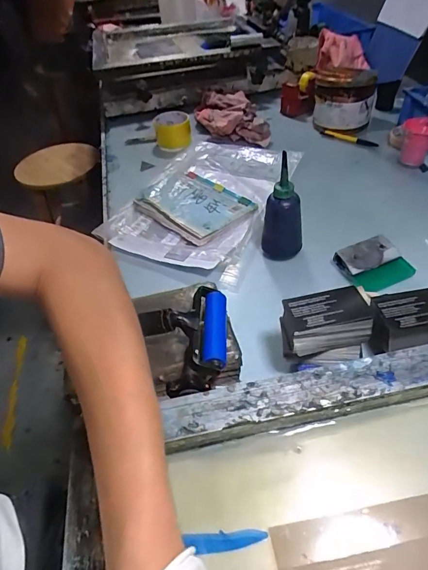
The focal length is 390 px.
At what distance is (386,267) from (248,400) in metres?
0.368

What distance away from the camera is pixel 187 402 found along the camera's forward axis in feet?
1.124

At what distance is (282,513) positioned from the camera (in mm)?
296

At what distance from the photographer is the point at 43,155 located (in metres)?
1.423

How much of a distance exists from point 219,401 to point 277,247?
37.3 cm

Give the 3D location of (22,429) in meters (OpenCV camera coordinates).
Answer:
(-0.665, 0.503, 1.341)

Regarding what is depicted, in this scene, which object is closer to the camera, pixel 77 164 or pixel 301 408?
pixel 301 408

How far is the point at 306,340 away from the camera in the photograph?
43.5cm

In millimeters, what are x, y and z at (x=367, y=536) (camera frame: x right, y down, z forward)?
(111, 183, 280)

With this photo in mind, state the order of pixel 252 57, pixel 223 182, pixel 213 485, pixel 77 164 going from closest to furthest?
pixel 213 485 < pixel 223 182 < pixel 252 57 < pixel 77 164

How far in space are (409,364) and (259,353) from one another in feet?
0.716

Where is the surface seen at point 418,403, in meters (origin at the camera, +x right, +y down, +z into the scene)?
(0.185, 0.107, 0.349)

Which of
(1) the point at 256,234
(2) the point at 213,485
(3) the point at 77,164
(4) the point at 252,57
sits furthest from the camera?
(3) the point at 77,164

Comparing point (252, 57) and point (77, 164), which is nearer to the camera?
point (252, 57)

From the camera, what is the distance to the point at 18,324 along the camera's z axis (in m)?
1.637

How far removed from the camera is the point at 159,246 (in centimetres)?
68.8

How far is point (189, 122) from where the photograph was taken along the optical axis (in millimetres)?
1011

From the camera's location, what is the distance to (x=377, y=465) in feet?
1.025

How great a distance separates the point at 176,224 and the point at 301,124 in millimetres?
563

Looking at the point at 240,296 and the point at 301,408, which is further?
the point at 240,296

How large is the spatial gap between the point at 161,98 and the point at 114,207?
51.2 cm

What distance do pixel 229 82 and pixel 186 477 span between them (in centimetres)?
107.2

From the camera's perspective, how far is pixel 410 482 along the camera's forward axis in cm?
30.0
